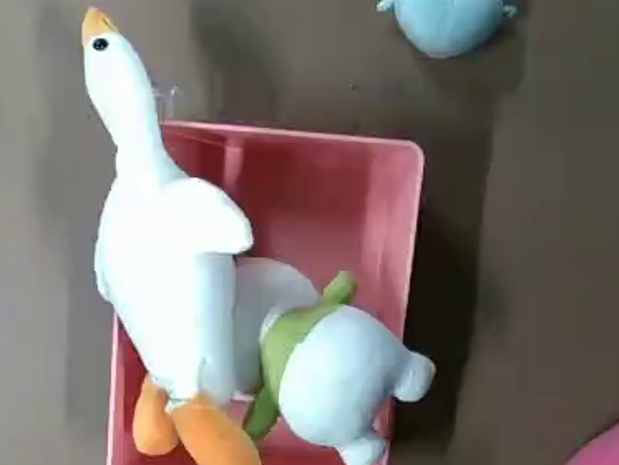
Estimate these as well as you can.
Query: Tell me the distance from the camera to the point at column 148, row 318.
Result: 17.9 in or so.
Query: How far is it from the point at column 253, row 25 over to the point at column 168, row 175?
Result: Looks like 8.7 in.
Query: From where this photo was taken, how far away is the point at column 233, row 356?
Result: The point at column 233, row 356 sits about 19.4 in away.
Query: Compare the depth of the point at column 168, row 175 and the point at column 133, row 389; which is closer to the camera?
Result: The point at column 168, row 175 is in front.
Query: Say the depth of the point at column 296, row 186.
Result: About 24.5 in.
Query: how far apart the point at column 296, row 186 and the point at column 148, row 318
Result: They're about 8.7 in apart.
